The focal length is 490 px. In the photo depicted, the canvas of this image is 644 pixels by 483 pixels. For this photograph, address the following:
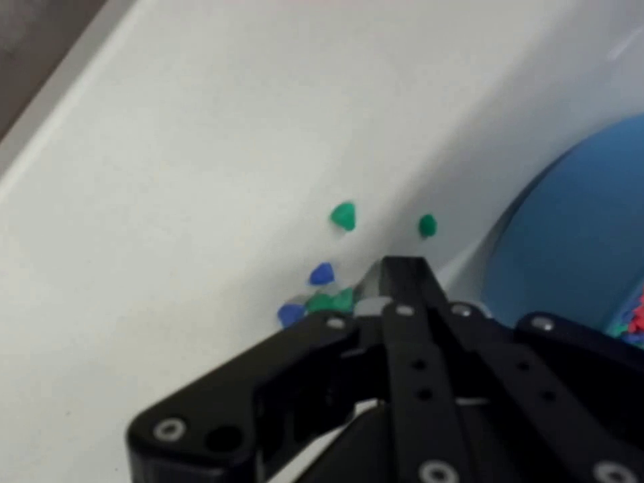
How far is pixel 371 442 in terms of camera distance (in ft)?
0.278

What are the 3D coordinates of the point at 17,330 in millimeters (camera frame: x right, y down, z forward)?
(-81, 24, 128)

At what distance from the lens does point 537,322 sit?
4.77 inches

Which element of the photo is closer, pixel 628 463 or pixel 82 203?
pixel 628 463

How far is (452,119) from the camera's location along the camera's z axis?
6.02 inches

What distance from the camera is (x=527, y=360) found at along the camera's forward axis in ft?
0.326

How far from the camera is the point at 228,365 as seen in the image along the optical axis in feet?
0.342

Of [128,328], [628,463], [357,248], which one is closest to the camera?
[628,463]

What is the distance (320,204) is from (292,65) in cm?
4.2

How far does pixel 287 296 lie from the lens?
0.161 m

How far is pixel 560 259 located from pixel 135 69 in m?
0.120

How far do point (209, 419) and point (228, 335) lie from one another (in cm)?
7.1

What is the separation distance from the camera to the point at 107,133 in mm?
114

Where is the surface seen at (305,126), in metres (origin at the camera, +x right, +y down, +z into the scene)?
(-0.005, -0.031, 0.134)

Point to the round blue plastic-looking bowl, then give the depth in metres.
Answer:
(578, 208), 0.144 metres

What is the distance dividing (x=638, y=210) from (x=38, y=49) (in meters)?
0.927

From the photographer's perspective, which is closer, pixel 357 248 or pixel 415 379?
pixel 415 379

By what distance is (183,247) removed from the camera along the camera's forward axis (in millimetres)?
137
